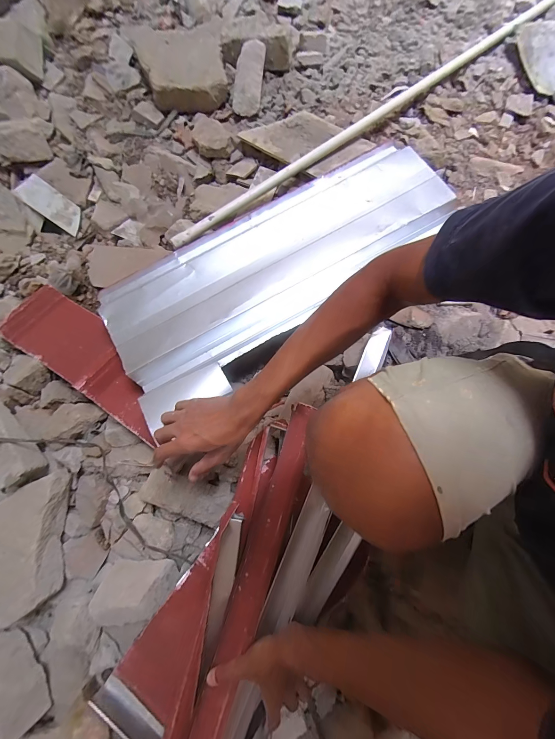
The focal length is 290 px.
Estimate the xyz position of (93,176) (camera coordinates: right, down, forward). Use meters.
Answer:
(-0.547, -0.577, 0.856)

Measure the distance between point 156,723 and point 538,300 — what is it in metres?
0.923

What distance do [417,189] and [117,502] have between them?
3.281ft

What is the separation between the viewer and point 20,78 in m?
0.911

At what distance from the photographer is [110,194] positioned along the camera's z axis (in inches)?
33.16

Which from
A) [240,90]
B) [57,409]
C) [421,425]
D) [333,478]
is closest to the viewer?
[421,425]

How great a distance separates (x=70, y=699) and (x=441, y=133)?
172.3 cm

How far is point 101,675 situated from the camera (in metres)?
0.609

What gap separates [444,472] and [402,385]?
0.062 meters

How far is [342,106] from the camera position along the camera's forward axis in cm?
89.3

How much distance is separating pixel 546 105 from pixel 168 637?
1.714 meters

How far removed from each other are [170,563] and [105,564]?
0.193m

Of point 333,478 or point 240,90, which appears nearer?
point 333,478

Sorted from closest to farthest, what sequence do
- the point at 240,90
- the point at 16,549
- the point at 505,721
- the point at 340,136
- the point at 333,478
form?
the point at 333,478 < the point at 505,721 < the point at 16,549 < the point at 340,136 < the point at 240,90

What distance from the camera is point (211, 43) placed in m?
0.898

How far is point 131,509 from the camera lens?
644mm

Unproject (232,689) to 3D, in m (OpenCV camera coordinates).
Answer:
(-0.068, 0.486, 0.436)

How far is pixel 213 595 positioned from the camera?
49.9 cm

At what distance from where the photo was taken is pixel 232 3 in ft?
3.371

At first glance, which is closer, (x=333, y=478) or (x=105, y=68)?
(x=333, y=478)

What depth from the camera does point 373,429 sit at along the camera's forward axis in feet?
0.598

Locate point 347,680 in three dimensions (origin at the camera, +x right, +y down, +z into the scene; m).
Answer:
(0.085, 0.375, 0.345)

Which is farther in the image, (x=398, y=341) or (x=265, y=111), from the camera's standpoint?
(x=265, y=111)
